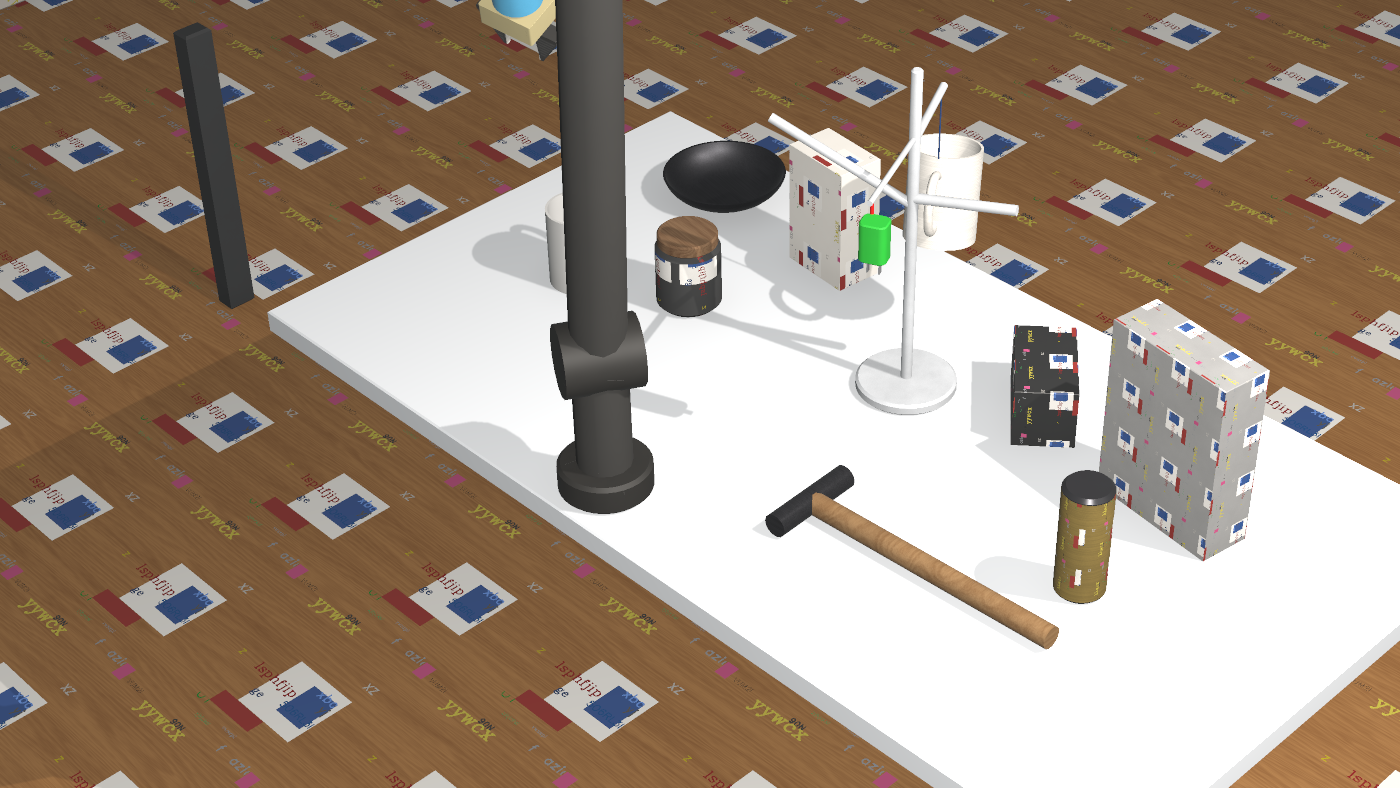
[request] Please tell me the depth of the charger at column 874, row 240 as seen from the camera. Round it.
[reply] Roughly 2.4 m.
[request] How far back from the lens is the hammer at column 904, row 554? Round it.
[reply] Depth: 2.4 m.
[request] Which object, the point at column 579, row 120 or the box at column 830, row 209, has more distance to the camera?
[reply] The more distant is the box at column 830, row 209.
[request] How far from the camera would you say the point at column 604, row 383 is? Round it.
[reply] 2.4 m.
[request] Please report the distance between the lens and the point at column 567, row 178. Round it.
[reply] The depth is 2.3 m.
